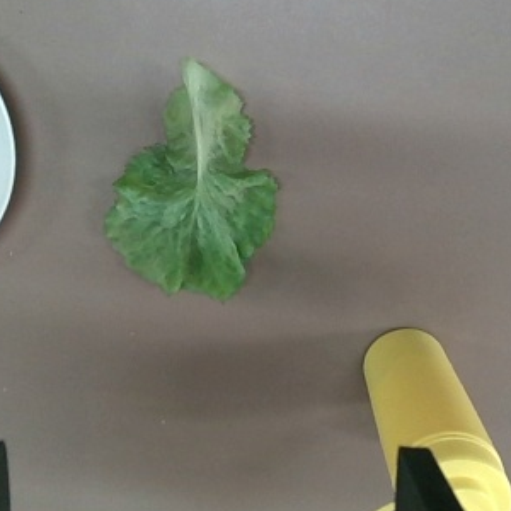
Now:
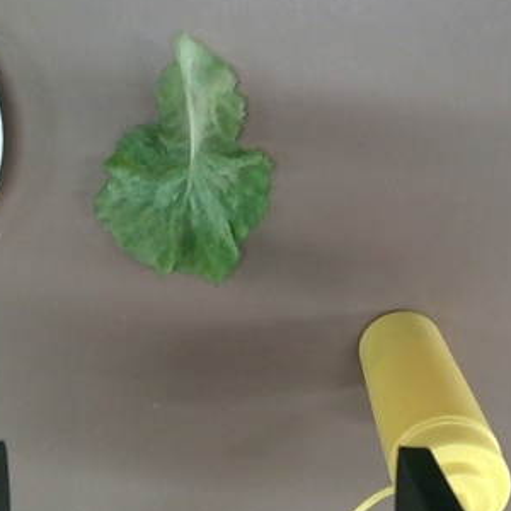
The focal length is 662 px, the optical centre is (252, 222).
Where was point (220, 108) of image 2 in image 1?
[227, 130]
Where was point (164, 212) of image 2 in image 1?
[172, 231]
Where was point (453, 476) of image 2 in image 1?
[456, 491]
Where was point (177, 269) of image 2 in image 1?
[185, 288]
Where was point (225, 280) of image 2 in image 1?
[232, 298]
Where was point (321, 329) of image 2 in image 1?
[326, 346]
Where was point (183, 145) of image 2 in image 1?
[190, 166]
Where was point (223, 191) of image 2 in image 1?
[230, 211]
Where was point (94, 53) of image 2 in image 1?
[104, 77]
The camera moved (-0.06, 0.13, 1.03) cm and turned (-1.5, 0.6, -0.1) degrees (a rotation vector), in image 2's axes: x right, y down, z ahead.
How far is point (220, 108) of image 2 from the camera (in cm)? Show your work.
Match in image 1: (227, 130)
Lens distortion: small
Without the rotation = (227, 130) rotated by (1.5, -0.6, 0.1) degrees = (220, 112)
Disparity in y = 112 - 108 = 4 px, too small to triangulate
Depth by eye ≈ 44.3 cm
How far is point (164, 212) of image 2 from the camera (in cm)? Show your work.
Match in image 1: (172, 231)
Lens distortion: small
Without the rotation = (172, 231) rotated by (1.5, -0.6, 0.1) degrees = (165, 214)
Disparity in y = 214 - 212 = 2 px, too small to triangulate
Depth by eye ≈ 46.6 cm
